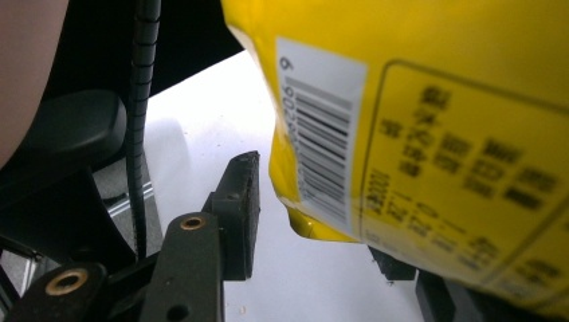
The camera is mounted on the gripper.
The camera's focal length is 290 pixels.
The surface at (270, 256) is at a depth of 19 cm.
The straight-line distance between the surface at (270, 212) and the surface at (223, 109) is 14 cm.
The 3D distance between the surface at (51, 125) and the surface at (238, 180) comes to 21 cm.
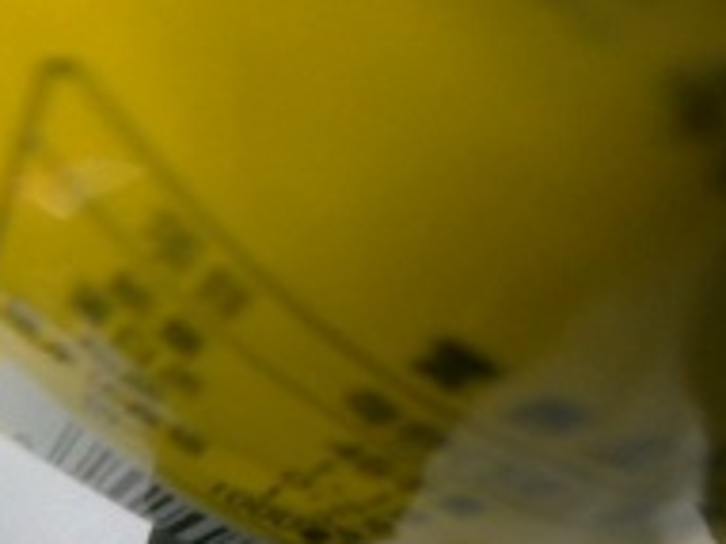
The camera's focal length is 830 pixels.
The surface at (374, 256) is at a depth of 4 cm.
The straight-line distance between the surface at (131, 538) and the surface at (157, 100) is 13 cm.
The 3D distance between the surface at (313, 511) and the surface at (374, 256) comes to 2 cm.
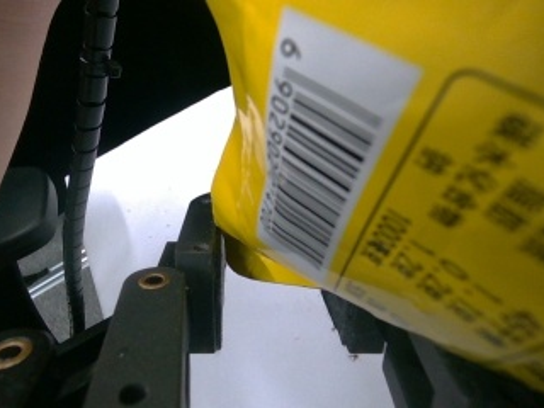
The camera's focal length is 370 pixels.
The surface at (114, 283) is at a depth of 26 cm.
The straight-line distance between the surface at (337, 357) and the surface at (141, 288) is 15 cm.
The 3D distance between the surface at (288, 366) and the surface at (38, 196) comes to 20 cm.
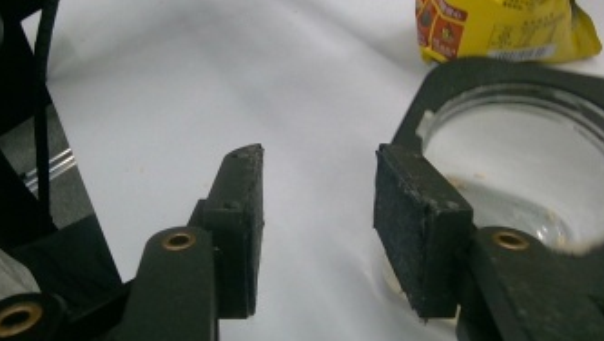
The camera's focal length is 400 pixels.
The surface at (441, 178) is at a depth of 8 cm.
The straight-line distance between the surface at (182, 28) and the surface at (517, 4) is 25 cm.
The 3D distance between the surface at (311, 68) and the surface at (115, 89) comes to 15 cm.
